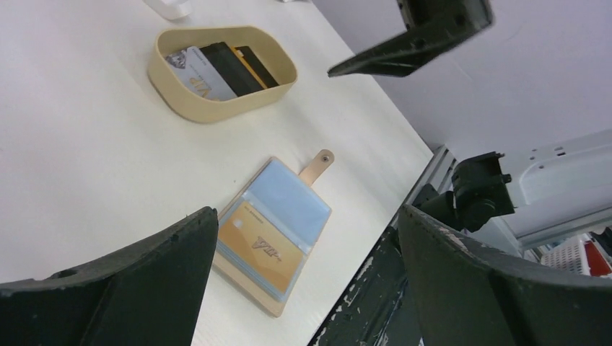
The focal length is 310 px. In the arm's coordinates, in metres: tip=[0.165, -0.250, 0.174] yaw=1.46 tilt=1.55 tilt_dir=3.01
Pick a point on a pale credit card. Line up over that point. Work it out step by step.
Pale credit card: pixel (192, 68)
Where the gripper would land: (194, 297)
Gap right in the picture: about -0.064 m
Gap up in the picture: about 0.239 m
Picture right, in the arm's axes = (cos(yaw), sin(yaw)) = (cos(1.46), sin(1.46)) = (0.111, 0.994)
Picture up, in the arm's axes = (-sin(yaw), cos(yaw)) = (-0.994, 0.111)
Move = gap right * picture right + gap up * picture up = -0.064 * (0.111, 0.994) + 0.239 * (-0.994, 0.111) = (-0.245, -0.037) m
Target = tip + move = (0.165, -0.250) + (-0.245, -0.037) = (-0.080, -0.287) m
Length of the move = sqrt((-0.245)^2 + (-0.037)^2) = 0.248 m
Already lined up (within 0.02 m)? 0.248 >= 0.02, so no
